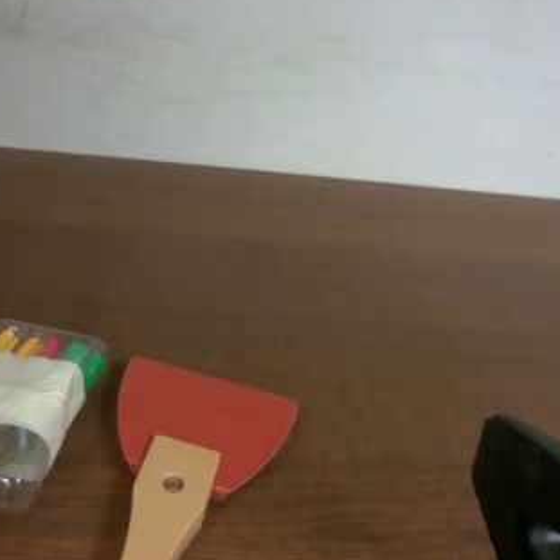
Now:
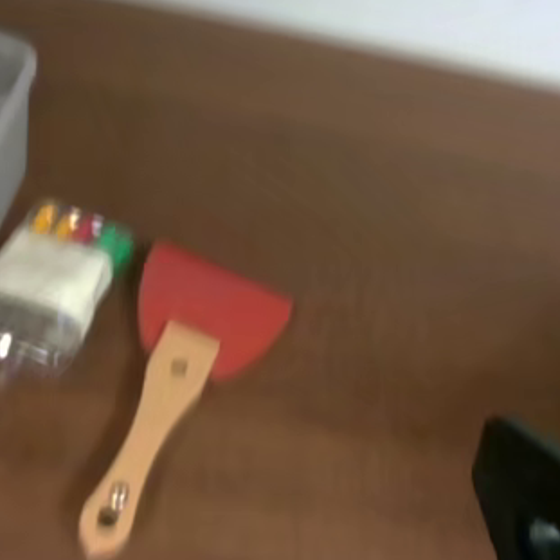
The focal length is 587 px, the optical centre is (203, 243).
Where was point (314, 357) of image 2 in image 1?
[333, 463]
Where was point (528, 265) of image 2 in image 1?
[541, 346]
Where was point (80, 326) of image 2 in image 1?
[46, 445]
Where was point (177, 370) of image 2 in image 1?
[171, 487]
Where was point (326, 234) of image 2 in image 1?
[320, 336]
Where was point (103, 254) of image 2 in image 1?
[73, 366]
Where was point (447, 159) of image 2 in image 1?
[426, 260]
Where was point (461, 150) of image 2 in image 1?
[438, 251]
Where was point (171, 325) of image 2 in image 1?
[159, 439]
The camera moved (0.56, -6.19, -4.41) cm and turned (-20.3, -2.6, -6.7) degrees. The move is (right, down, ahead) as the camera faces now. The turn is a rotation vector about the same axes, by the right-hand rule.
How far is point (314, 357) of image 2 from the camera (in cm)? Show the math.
Same point in image 1: (333, 463)
Lens distortion: small
Corrected for the turn = (333, 463) rotated by (20.3, 2.6, 6.7) degrees = (338, 261)
Parallax in y = 261 − 357 = -96 px
Pixels from centre = 261 − 243 = 18 px
Depth = (focal length × move down − pixels from centre × move ahead) ÷ parallax = (587 × (-6.19) − 18 × (-4.41)) ÷ (-96) = (-3633.53 − (-79.38)) ÷ (-96) = -3554.15 ÷ (-96) = 37.0 cm
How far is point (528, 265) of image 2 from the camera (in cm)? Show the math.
Same point in image 1: (541, 346)
Lens distortion: small
Corrected for the turn = (541, 346) rotated by (20.3, 2.6, 6.7) degrees = (571, 178)
Parallax in y = 178 − 265 = -87 px
Pixels from centre = 178 − 243 = -65 px
Depth = (focal length × move down − pixels from centre × move ahead) ÷ parallax = (587 × (-6.19) − (-65) × (-4.41)) ÷ (-87) = (-3633.53 − 286.65) ÷ (-87) = -3920.18 ÷ (-87) = 45.1 cm
